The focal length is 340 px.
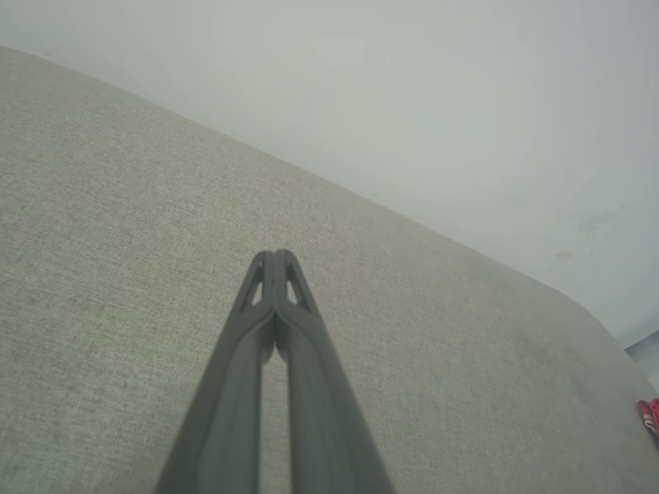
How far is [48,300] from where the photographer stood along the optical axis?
0.536 feet

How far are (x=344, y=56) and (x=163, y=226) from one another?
17.38 inches

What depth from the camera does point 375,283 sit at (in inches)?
13.11

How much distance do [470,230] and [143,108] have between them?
26.61 inches

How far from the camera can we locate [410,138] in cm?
63.3

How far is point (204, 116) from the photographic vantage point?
57.3cm

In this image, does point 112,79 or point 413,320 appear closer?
point 413,320

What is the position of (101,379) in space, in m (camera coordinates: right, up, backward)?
(-0.113, -0.067, -0.155)

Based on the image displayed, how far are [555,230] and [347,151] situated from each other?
0.503m

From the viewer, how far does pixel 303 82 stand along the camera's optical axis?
55.3cm

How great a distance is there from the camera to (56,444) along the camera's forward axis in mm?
131

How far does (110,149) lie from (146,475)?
0.262 meters

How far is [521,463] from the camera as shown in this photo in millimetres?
270

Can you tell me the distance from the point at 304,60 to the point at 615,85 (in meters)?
0.533

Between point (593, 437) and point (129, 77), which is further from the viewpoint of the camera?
point (129, 77)

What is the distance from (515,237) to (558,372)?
46.0 cm

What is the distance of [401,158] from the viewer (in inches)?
25.83

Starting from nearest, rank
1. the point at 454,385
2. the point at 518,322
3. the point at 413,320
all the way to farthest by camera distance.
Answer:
the point at 454,385 < the point at 413,320 < the point at 518,322

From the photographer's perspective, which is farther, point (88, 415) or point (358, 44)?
point (358, 44)

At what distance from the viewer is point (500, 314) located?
42.0cm

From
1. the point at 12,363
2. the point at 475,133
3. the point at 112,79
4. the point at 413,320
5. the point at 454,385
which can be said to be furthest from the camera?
the point at 475,133

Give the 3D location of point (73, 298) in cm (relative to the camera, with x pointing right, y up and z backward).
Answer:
(-14.3, -2.9, -17.1)

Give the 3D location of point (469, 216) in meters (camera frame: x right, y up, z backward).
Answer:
(0.294, 0.067, -0.750)
